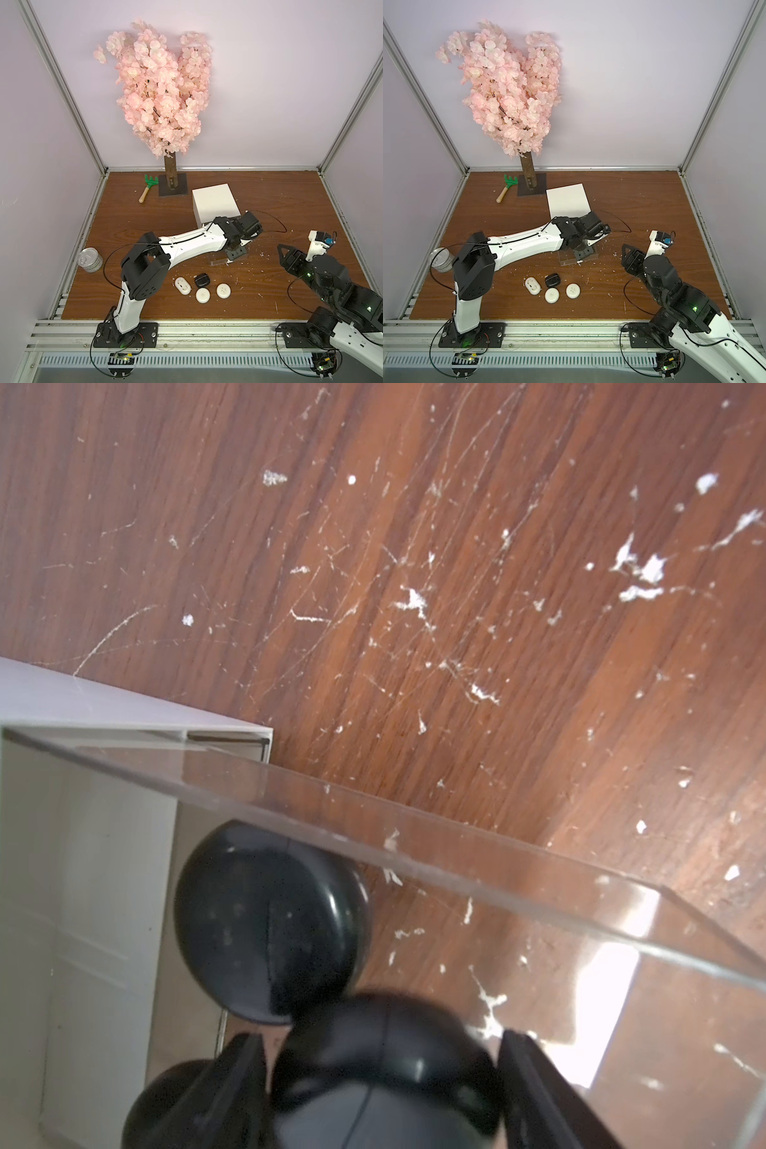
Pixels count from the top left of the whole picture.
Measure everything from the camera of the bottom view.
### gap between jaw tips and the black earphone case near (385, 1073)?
1.3 cm

